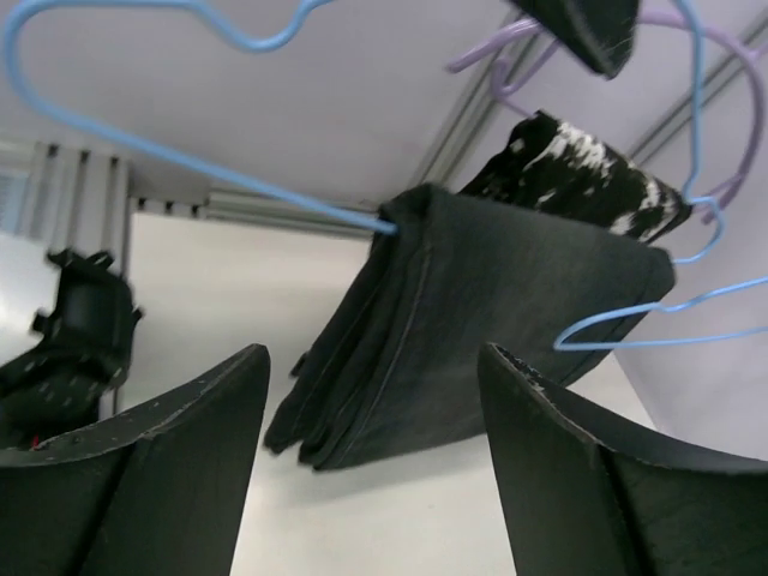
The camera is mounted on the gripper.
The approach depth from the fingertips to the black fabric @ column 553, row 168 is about 22 cm.
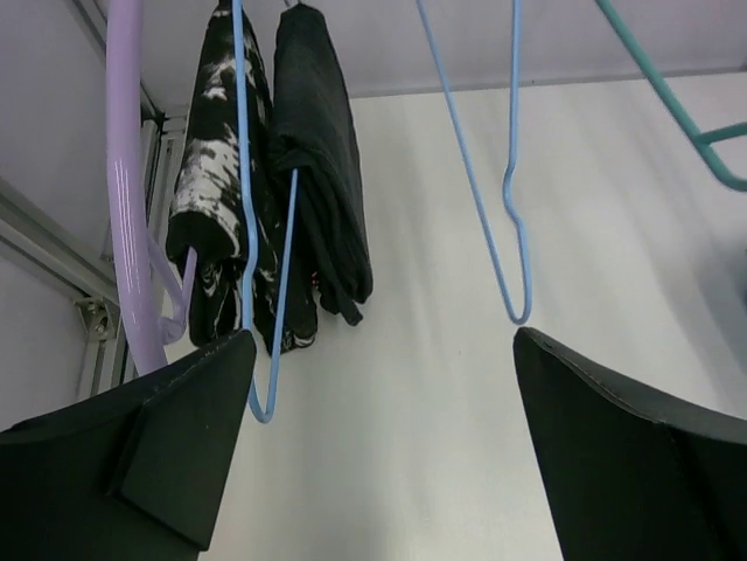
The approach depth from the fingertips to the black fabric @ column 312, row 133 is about 20 cm.
